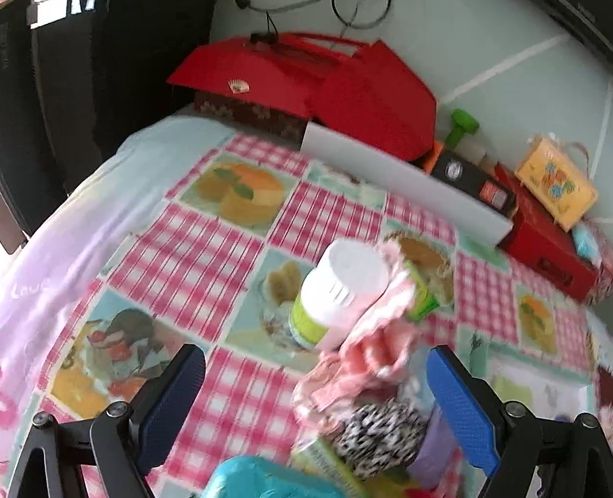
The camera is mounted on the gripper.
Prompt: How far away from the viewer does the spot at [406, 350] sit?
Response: 7.1 inches

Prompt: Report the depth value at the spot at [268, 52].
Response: 19.7 inches

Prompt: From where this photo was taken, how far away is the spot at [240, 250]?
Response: 11.8 inches

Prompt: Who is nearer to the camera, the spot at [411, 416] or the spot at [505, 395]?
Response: the spot at [411, 416]

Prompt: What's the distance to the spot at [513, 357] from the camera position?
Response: 11.0 inches

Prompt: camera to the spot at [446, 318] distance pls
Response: 12.4 inches

